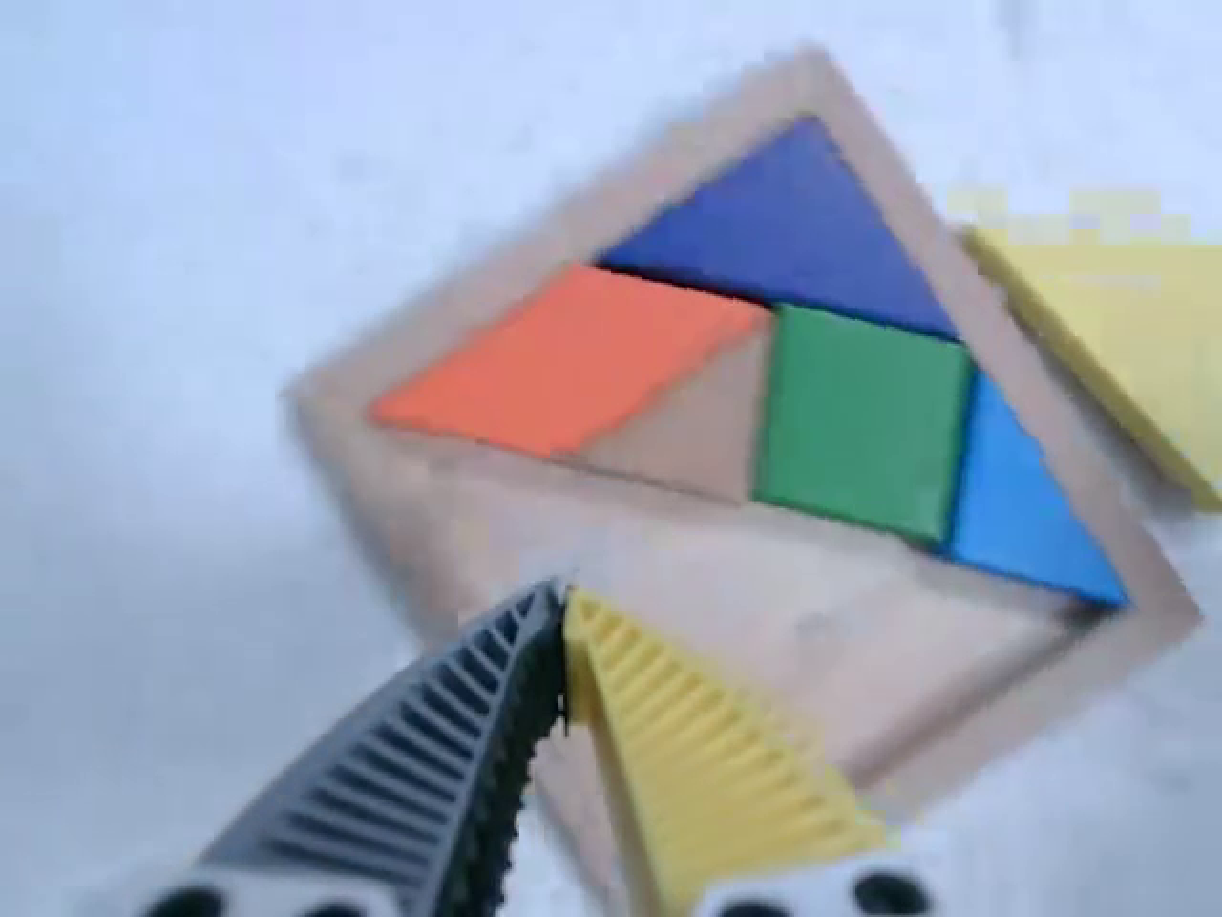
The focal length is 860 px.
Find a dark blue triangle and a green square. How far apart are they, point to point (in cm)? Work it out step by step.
Dark blue triangle: pixel (783, 230), depth ~ 15.5 cm
Green square: pixel (860, 423), depth ~ 15.4 cm
Gap in the image plane ~ 3.7 cm
Depth gap = 15.5 - 15.4 = 0.1 cm
Distance = sqrt(gap in the image plane**2 + depth gap**2) = sqrt(3.7**2 + 0.1**2) = 3.7 cm
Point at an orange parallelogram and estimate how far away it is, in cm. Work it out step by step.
Position in the image: (564, 362)
Edges: (529, 300), (613, 432)
Span in pixels = sqrt((613 - 529)**2 + (432 - 300)**2) = 156 px
True span ~ 2.8 cm
Distance from the camera = focal length * true span / span in pixels = 860 * 2.8 / 156 = 15.4 cm
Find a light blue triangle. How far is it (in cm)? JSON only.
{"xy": [1022, 518], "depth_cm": 15.5}
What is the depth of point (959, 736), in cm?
15.4
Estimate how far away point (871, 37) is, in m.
0.167
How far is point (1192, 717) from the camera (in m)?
0.165
